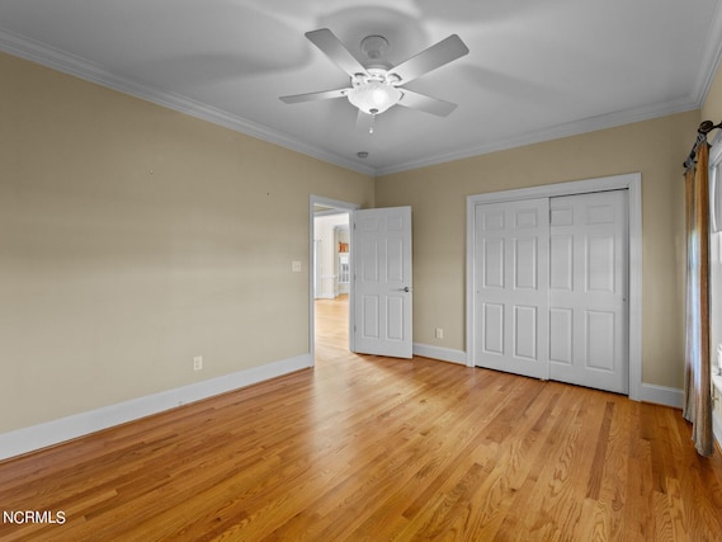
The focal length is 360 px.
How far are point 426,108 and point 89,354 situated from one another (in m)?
3.11

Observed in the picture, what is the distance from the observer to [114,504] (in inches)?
74.1

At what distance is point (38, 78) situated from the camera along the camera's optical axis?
2.42 metres

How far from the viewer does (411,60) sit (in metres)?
1.96

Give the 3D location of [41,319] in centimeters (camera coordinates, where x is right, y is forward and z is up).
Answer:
(-220, 243, -33)

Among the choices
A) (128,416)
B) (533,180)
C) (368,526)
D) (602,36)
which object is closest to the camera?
(368,526)

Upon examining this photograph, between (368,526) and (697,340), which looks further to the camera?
(697,340)

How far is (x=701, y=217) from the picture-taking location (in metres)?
2.31

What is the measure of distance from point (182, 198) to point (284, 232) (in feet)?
3.84

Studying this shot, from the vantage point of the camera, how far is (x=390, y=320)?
15.9ft

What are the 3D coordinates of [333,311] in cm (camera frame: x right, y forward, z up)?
(-73, 923, -106)

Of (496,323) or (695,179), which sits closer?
(695,179)

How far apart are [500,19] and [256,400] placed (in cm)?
345

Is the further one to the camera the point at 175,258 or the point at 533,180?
the point at 533,180

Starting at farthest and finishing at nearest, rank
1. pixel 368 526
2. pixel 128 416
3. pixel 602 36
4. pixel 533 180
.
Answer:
1. pixel 533 180
2. pixel 128 416
3. pixel 602 36
4. pixel 368 526

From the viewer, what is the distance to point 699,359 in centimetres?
235

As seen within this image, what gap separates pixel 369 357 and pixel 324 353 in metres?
0.67

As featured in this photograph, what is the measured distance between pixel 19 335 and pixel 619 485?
3.85 meters

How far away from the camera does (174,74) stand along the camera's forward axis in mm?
2719

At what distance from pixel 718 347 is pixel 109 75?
5006mm

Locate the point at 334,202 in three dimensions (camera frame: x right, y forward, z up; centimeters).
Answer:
(-35, 468, 90)

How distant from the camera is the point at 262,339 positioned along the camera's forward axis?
3841 millimetres

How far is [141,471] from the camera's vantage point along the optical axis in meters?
2.18
